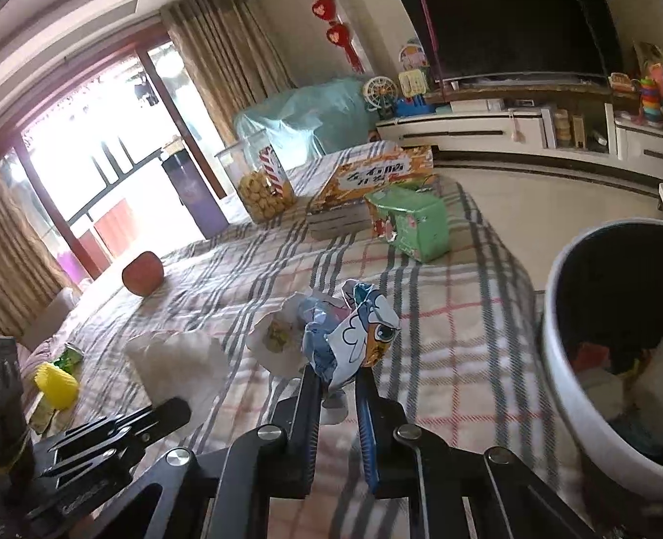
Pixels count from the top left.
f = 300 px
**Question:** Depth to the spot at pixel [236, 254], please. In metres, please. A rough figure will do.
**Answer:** around 0.44 m

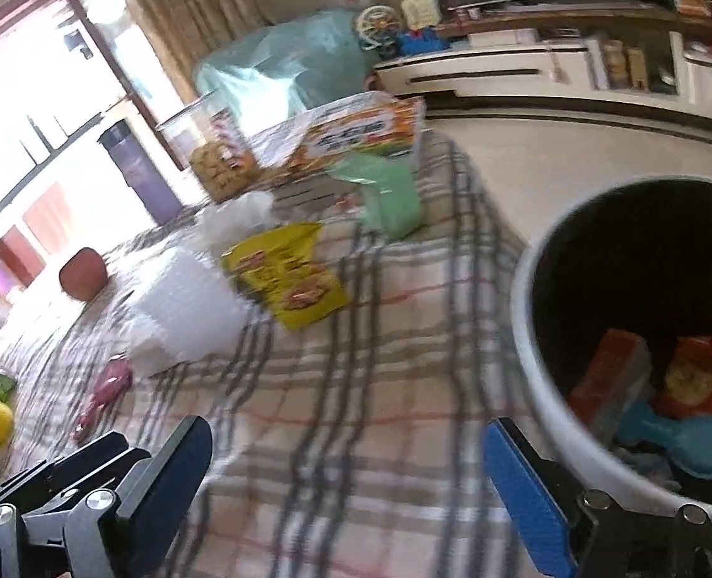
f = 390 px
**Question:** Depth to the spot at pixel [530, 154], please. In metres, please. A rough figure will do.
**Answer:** around 1.25 m

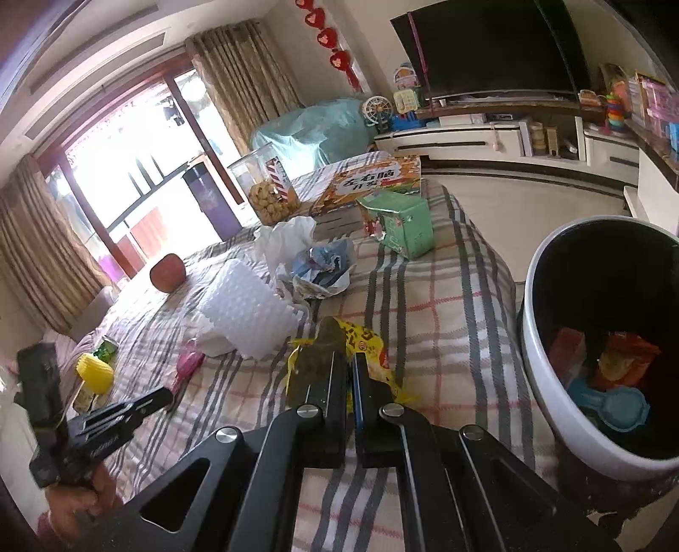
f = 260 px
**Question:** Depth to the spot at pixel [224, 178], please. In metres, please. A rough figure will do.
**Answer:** around 2.13 m

